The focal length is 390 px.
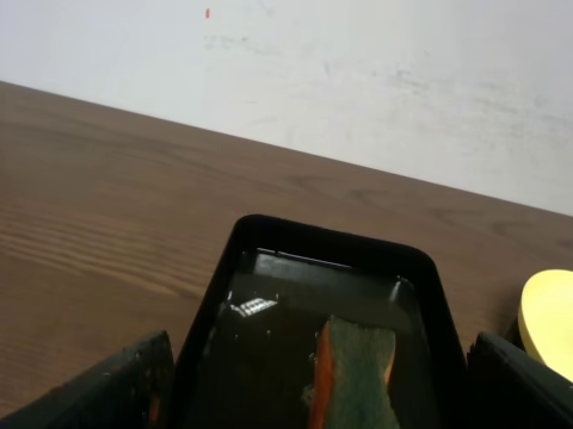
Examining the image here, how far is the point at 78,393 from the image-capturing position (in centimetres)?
6.6

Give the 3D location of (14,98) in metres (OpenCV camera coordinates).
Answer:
(-0.377, -0.162, 0.573)

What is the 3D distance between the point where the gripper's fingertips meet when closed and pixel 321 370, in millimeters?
176

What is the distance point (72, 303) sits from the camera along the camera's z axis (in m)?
0.30

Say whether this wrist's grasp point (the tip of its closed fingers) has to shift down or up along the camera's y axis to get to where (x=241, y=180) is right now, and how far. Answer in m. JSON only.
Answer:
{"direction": "up", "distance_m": 0.076}

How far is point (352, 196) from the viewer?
0.51 meters

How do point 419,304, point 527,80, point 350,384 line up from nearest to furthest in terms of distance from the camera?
point 350,384 → point 419,304 → point 527,80

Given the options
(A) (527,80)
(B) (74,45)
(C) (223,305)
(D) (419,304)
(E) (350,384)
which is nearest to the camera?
(E) (350,384)

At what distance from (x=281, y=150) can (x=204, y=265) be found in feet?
0.93

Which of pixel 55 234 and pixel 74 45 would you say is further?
pixel 74 45

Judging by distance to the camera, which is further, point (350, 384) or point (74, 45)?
point (74, 45)

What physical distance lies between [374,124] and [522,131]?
0.22m

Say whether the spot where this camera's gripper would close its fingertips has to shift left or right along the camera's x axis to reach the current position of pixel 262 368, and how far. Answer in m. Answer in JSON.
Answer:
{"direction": "left", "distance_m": 0.024}

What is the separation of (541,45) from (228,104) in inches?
16.93

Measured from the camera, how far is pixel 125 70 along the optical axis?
1.858 feet

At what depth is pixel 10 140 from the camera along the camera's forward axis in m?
0.47

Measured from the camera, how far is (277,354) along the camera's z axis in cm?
28.3

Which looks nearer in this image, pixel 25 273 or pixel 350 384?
pixel 350 384

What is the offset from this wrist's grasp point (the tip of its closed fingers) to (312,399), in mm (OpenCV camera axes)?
(9, 87, 156)

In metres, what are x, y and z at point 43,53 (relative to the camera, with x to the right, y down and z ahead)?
(-0.338, -0.227, 0.572)

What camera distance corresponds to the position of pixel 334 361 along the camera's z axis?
24.9cm

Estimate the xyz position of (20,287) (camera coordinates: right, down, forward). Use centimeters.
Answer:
(-19.4, 5.4, 30.2)

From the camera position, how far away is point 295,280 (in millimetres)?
351

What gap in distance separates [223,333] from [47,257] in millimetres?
162

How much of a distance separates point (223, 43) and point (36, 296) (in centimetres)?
38.3

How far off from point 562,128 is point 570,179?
0.09 metres

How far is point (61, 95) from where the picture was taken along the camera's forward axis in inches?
23.83
